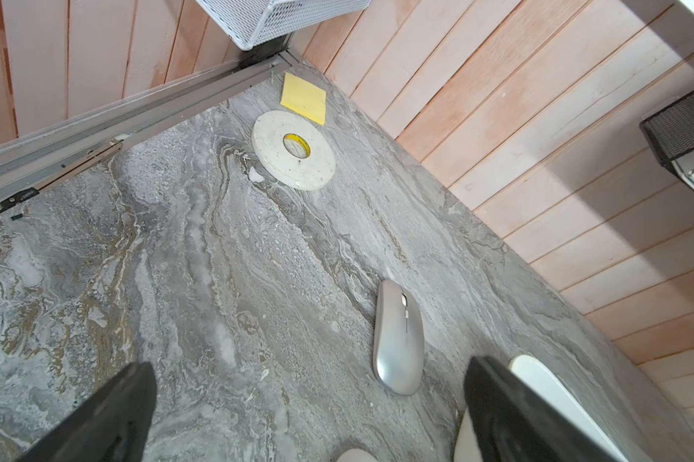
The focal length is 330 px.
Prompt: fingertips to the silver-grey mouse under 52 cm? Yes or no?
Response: yes

